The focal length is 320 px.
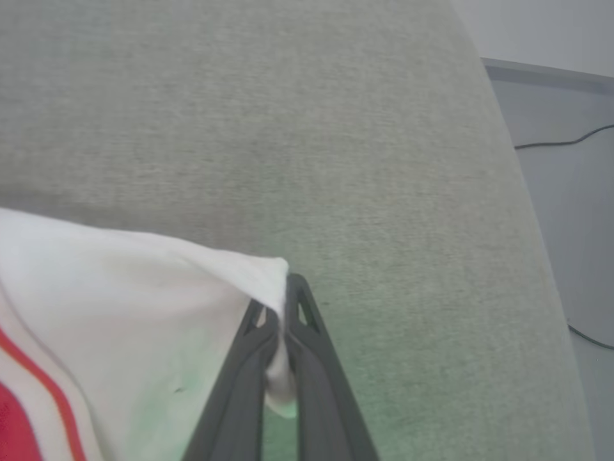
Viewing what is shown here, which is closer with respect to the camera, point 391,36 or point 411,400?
point 411,400

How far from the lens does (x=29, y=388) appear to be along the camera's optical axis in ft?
0.292

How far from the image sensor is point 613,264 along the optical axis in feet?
2.449

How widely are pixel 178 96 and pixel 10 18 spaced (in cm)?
9.1

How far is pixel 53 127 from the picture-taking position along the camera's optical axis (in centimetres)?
11.8

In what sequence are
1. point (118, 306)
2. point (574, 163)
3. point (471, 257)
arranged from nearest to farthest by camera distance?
1. point (118, 306)
2. point (471, 257)
3. point (574, 163)

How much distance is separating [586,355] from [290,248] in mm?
833

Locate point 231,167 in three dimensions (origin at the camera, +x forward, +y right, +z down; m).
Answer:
(0.136, -0.033, -0.028)

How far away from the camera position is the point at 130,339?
0.102 meters

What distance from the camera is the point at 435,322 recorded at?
0.474 feet

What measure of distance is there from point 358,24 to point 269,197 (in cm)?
13.1

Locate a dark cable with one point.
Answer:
(581, 138)

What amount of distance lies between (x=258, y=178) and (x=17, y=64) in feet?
0.389

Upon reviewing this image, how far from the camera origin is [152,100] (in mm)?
135

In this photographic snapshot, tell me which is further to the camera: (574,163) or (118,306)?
(574,163)

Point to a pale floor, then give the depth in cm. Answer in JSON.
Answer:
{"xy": [600, 225], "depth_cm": 76.7}

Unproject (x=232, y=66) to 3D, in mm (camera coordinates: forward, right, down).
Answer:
(153, -37, -82)

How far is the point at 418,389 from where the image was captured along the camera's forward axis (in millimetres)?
133

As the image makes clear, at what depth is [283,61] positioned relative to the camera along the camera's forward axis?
0.164 meters
